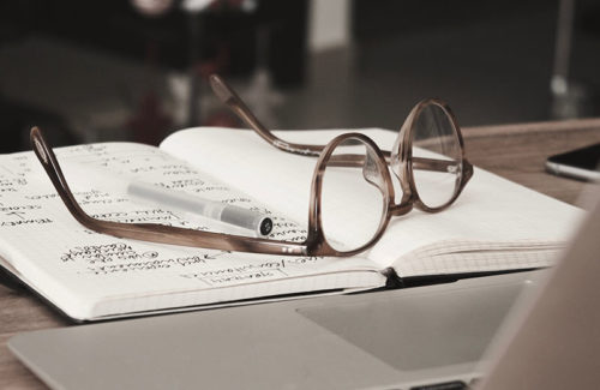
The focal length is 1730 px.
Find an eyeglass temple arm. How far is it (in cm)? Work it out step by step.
Location: (153, 228)
Endpoints: (33, 147), (306, 255)
Apparent span = √((306 - 33)² + (255 - 147)²) = 294 px
True span ≈ 11.5 cm
Distance = focal length · true span / apparent span = 1730 · 11.5 / 294 = 67.7 cm
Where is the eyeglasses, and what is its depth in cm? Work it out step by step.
Location: (334, 184)
Endpoints: (71, 213), (471, 166)
Apparent span = √((471 - 71)² + (213 - 166)²) = 403 px
True span ≈ 16.9 cm
Distance = focal length · true span / apparent span = 1730 · 16.9 / 403 = 72.5 cm
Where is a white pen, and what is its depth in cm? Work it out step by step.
Location: (202, 207)
Endpoints: (127, 186), (271, 226)
Apparent span = √((271 - 127)² + (226 - 186)²) = 149 px
True span ≈ 6.1 cm
Distance = focal length · true span / apparent span = 1730 · 6.1 / 149 = 70.8 cm
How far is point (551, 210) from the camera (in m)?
0.737
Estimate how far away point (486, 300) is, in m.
0.646
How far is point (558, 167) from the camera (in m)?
0.833
